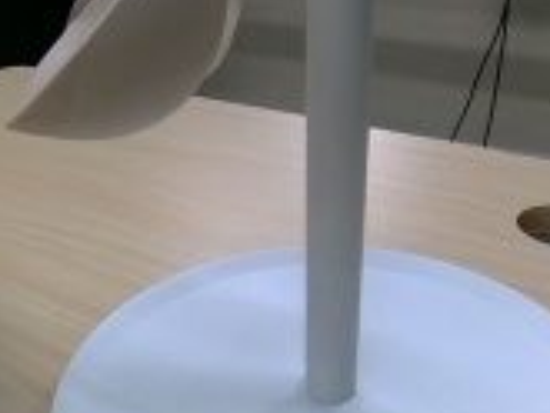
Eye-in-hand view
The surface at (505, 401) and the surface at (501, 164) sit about 0.243 m from each other.
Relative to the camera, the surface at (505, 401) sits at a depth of 0.261 m.
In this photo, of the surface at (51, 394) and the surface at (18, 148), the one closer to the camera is the surface at (51, 394).
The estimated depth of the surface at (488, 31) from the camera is 1.463 m.
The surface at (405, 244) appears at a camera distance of 0.388 m.
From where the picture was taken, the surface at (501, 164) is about 0.476 m away.
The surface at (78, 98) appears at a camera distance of 0.152 m.
